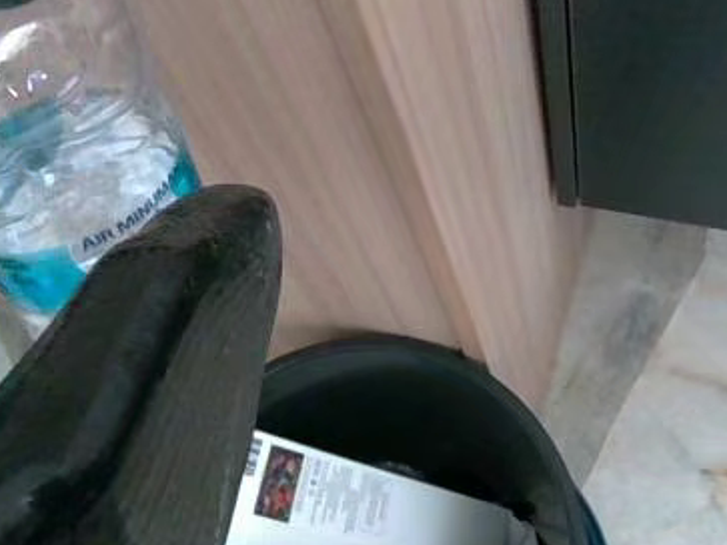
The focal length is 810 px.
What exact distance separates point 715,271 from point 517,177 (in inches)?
15.26

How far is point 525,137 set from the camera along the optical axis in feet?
1.729

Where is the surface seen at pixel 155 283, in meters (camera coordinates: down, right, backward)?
(0.001, -0.017, -0.072)

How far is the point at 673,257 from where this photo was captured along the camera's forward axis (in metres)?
0.824

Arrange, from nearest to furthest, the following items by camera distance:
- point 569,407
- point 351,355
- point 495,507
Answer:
point 351,355
point 495,507
point 569,407

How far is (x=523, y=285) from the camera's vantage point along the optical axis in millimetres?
608

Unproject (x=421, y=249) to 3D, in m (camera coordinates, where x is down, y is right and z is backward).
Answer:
(-0.013, 0.032, -0.446)

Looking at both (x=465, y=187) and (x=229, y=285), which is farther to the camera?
(x=465, y=187)

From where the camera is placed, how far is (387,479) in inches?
25.60

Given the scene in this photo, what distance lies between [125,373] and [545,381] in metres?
0.761

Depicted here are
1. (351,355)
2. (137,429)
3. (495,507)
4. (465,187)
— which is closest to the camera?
(137,429)

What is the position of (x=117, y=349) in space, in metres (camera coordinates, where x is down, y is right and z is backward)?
(0.006, -0.019, -0.066)

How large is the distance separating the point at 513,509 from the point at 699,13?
1.402ft

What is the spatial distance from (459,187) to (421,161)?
0.195ft

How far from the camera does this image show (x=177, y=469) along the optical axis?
70mm

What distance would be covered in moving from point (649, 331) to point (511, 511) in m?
0.246

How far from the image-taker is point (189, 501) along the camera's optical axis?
0.238 feet

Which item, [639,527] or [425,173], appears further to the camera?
[639,527]

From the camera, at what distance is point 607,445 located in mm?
771

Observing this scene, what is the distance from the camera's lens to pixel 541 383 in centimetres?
77.2

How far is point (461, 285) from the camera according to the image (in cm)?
47.3

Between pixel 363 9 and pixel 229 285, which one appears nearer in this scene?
pixel 229 285

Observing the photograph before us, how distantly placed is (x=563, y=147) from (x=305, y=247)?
205 mm
